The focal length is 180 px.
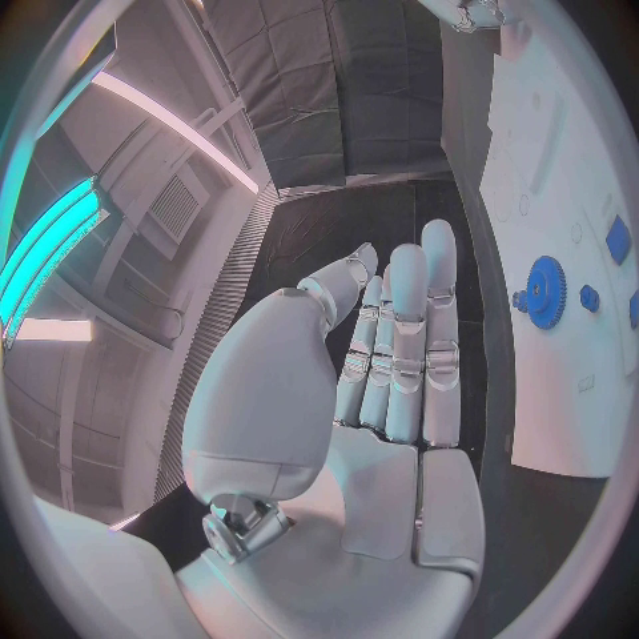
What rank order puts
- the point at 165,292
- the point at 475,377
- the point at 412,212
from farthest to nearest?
1. the point at 165,292
2. the point at 412,212
3. the point at 475,377

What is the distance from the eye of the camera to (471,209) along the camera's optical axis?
0.278 m

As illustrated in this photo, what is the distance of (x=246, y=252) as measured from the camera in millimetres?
1283

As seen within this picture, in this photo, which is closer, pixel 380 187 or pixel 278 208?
pixel 380 187

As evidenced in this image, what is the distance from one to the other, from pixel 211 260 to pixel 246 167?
56.31 inches

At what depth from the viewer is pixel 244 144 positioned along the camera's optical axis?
203.6 centimetres

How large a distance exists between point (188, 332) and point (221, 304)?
43.1 cm

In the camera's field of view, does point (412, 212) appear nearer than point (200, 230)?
Yes

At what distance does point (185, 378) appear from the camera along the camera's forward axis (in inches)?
43.11

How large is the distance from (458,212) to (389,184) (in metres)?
0.464

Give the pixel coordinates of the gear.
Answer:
(543,292)

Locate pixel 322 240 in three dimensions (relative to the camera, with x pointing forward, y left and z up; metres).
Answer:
(1.034, 0.001, 0.384)

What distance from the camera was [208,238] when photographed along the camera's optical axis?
165.4 cm

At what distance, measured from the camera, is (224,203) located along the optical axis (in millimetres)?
1868

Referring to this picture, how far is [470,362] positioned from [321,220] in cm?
103.6

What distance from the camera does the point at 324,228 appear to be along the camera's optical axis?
41.91 inches

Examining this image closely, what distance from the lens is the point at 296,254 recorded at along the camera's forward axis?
1068 millimetres

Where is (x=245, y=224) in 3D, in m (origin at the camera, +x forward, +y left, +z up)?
(1.454, 0.699, 0.697)
